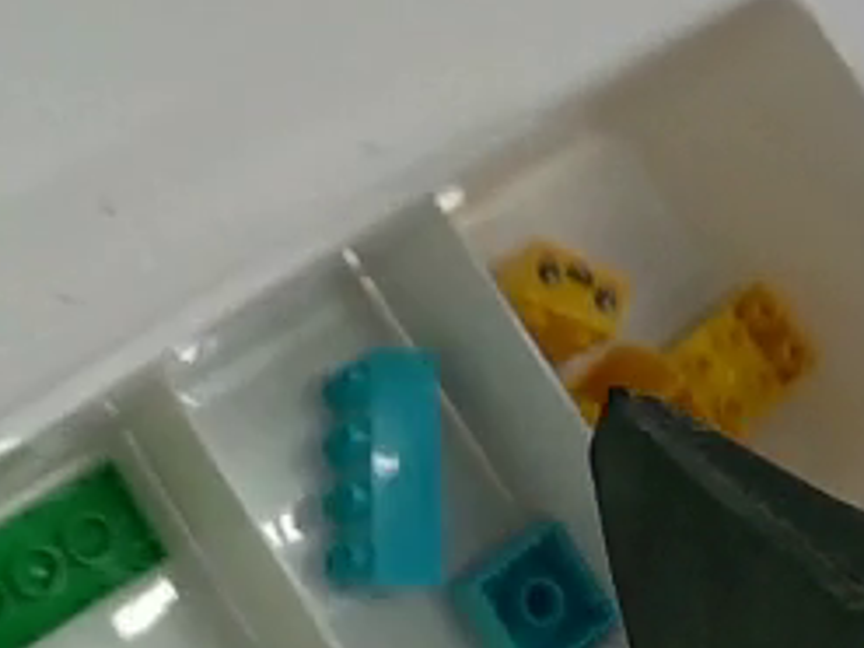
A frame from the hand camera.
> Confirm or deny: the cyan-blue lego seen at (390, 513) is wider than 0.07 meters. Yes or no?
no
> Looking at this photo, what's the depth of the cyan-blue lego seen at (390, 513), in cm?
about 36.4 centimeters
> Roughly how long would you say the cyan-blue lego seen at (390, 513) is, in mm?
about 63 millimeters
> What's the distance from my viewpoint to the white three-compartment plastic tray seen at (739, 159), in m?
about 0.420 meters
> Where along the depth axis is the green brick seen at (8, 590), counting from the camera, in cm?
about 35.0 centimeters
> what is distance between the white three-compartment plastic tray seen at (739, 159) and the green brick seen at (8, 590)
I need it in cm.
about 25.1 centimeters
